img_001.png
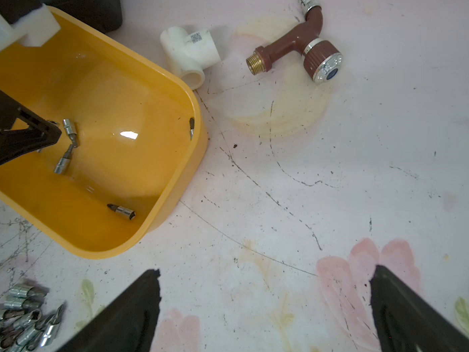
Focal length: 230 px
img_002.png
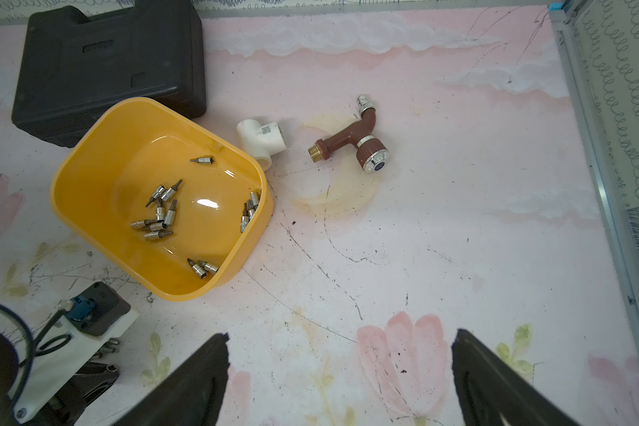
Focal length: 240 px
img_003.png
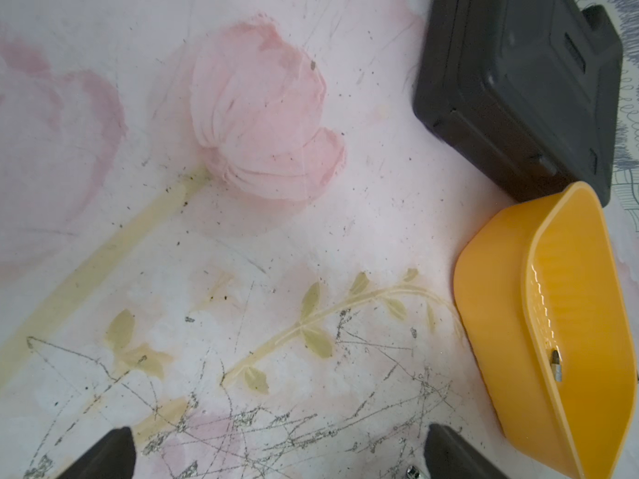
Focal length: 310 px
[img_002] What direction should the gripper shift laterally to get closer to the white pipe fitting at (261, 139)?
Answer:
left
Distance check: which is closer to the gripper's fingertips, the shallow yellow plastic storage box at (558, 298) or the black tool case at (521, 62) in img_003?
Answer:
black tool case
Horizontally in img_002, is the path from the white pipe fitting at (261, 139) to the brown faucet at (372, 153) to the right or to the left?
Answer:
right
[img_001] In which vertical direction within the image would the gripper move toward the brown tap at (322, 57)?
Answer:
up
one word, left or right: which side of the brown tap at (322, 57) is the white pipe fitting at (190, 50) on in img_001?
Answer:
left
